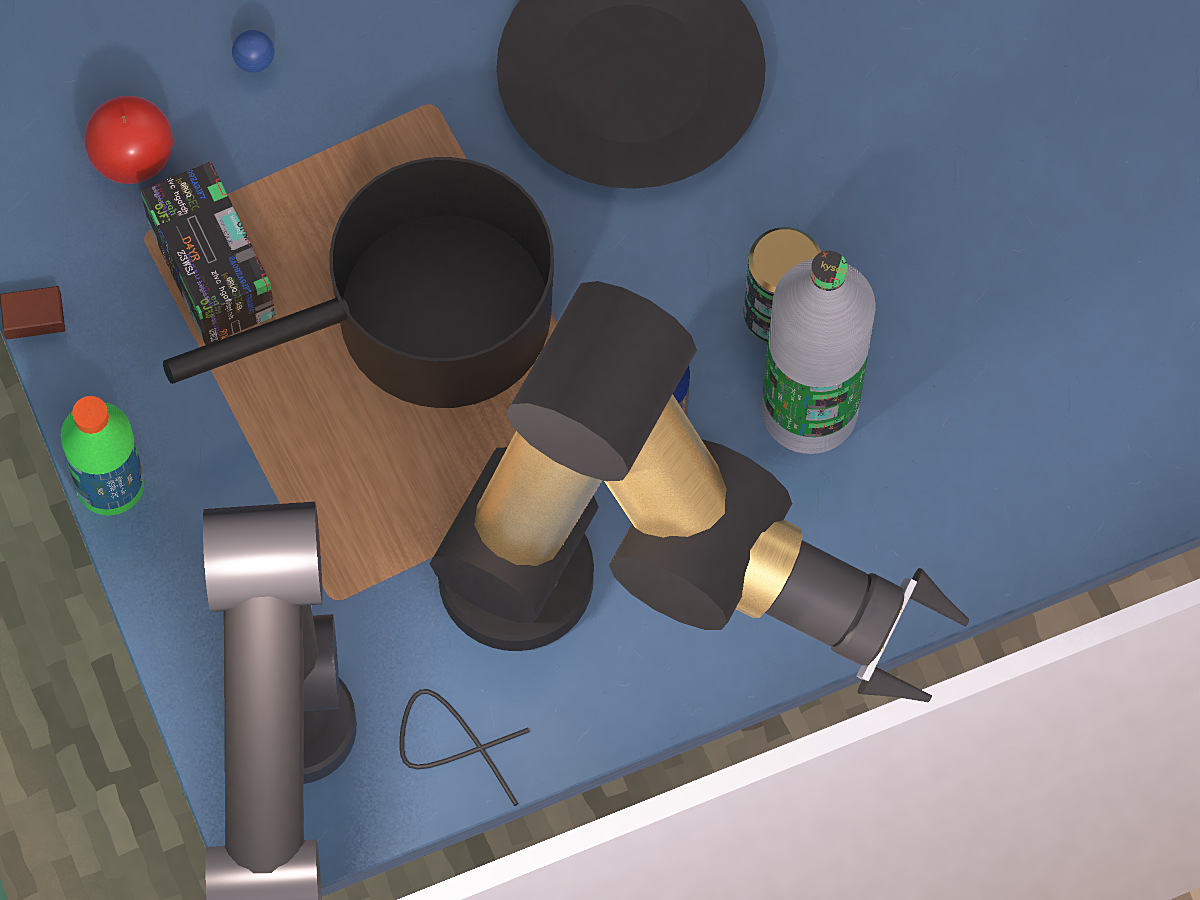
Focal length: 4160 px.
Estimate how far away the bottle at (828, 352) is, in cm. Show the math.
Physical size ≈ 8.5 cm
Endpoints: (768, 346), (866, 357)
Size in the image = sqrt((866 - 768)^2 + (357 - 346)^2) = 99 px
Distance from the camera = focal length * physical size / size in the image = 4160 * 8.5 / 99 = 357.2 cm
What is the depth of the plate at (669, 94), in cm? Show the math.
Physical size ≈ 24.3 cm
Endpoints: (500, 94), (761, 94)
Size in the image = 761 - 500 = 261 px
Distance from the camera = focal length * physical size / size in the image = 4160 * 24.3 / 261 = 387.3 cm
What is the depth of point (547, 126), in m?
3.862
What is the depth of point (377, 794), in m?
3.632
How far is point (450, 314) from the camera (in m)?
3.798
